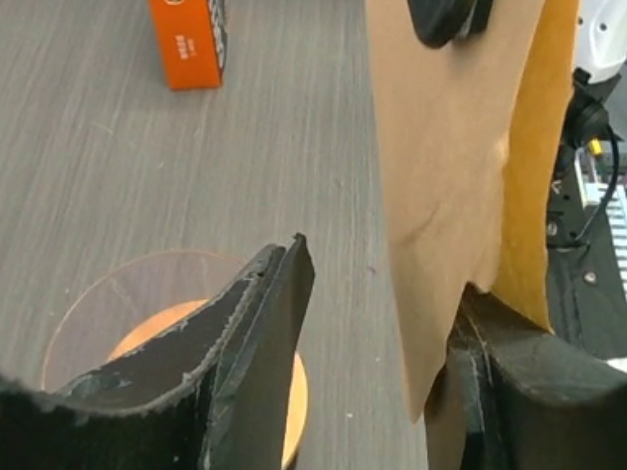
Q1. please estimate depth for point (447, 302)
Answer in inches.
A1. About 4.2 in

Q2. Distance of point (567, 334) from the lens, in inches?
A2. About 20.7 in

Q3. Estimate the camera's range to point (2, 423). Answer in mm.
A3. About 36 mm

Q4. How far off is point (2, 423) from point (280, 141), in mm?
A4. About 614 mm

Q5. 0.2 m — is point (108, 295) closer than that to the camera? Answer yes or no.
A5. No

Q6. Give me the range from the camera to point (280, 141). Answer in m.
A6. About 0.641 m

